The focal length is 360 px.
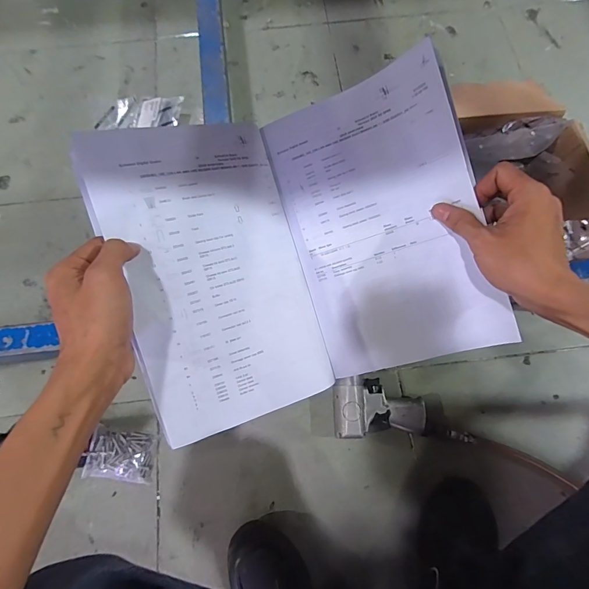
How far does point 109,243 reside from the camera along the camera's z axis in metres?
0.28

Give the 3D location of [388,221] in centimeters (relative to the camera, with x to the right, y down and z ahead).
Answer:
(9.9, -7.7, 38.3)

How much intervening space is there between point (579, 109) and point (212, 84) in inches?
29.14

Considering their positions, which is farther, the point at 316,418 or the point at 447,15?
the point at 447,15

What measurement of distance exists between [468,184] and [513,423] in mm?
443

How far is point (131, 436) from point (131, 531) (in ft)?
0.44

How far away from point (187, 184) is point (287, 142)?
12.7 cm

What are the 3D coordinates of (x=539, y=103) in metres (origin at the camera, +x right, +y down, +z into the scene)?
(0.387, -0.301, 0.573)

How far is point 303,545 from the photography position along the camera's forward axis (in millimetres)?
529

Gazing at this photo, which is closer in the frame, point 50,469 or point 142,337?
point 50,469

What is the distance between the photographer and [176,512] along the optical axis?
54.9 centimetres

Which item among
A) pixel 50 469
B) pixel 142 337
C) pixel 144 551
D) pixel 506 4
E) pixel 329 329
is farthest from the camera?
pixel 506 4

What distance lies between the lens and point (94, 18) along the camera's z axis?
828mm

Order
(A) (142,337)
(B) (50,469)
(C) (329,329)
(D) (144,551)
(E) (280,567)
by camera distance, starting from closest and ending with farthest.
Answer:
(B) (50,469) → (A) (142,337) → (C) (329,329) → (E) (280,567) → (D) (144,551)

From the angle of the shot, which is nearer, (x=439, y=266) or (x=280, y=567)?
(x=439, y=266)

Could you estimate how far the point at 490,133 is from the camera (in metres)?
0.57

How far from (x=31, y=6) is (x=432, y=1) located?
917 millimetres

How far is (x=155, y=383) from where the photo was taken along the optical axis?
1.098 feet

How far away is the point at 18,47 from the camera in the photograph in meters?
0.80

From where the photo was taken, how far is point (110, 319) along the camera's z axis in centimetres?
25.7

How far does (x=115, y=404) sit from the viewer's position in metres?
0.59

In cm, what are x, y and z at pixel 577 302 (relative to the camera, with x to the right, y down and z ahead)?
(21.0, 0.6, 26.9)

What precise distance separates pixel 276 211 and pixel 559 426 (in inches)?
22.38
